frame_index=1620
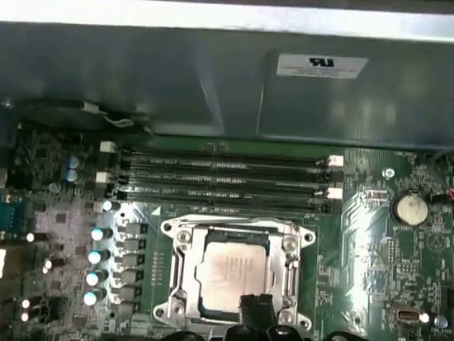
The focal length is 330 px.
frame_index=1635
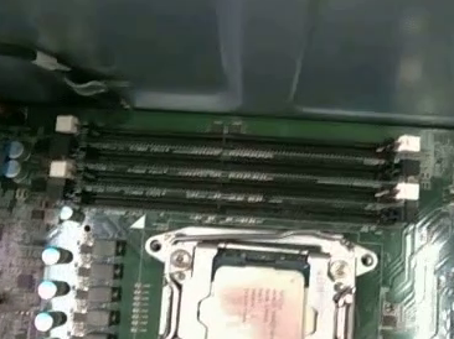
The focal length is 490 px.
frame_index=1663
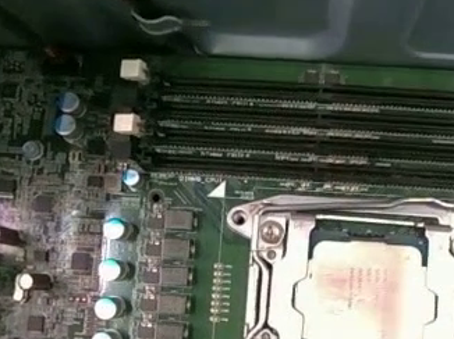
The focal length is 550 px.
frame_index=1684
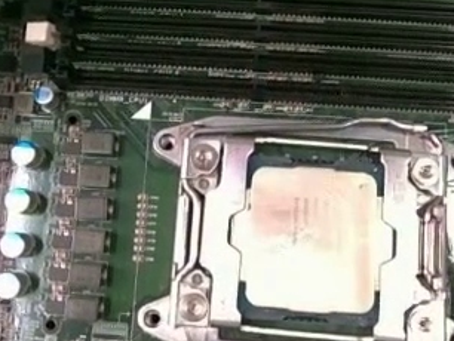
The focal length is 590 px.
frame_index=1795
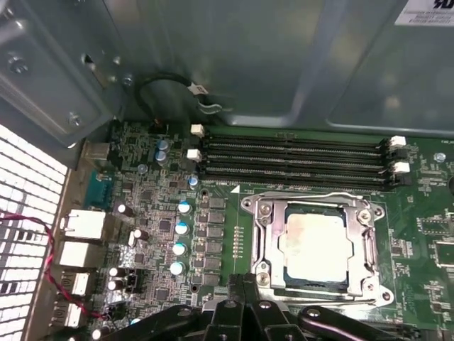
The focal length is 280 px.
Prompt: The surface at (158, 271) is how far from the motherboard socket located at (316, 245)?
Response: Approximately 110 millimetres.

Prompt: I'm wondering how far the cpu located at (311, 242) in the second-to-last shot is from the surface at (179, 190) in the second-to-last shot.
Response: Approximately 44 millimetres.

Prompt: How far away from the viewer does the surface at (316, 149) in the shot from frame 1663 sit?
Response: Approximately 208 millimetres.

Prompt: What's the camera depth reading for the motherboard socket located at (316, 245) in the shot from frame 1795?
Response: Approximately 189 millimetres.

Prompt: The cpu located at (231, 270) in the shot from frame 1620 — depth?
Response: Approximately 209 millimetres.

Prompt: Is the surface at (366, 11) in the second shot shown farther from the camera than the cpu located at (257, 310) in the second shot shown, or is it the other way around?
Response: The cpu located at (257, 310) in the second shot shown.

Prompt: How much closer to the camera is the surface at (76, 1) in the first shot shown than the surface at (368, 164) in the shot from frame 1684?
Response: 108 millimetres.

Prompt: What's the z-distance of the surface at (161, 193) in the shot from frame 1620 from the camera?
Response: Approximately 226 millimetres.

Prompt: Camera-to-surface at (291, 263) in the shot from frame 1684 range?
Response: Approximately 181 millimetres.

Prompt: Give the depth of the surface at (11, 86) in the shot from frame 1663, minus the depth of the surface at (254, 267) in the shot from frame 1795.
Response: 41 millimetres.

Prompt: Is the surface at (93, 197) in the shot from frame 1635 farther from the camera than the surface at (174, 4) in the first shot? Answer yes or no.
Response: Yes.

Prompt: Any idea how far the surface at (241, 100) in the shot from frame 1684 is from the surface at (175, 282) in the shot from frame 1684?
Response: Approximately 63 millimetres.

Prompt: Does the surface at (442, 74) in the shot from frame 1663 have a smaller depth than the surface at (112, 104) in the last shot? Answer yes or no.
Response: No.

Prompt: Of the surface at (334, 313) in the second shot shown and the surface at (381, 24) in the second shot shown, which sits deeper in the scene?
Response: The surface at (334, 313) in the second shot shown.

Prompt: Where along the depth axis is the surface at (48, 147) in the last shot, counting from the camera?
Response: Approximately 161 millimetres.

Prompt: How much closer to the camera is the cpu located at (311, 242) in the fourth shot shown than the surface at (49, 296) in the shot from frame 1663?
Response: 29 millimetres.

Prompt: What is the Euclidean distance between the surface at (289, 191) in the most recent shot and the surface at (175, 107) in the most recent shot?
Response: Approximately 106 millimetres.

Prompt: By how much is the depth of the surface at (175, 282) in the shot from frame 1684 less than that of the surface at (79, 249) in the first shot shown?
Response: 41 millimetres.

